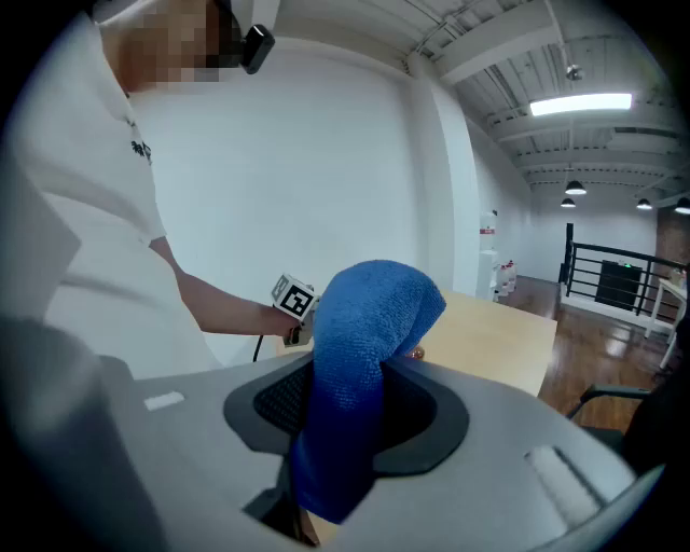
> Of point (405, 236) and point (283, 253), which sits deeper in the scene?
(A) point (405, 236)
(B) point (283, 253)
(A)
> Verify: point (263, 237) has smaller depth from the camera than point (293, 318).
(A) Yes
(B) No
(B)
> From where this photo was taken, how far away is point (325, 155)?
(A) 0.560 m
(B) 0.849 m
(B)
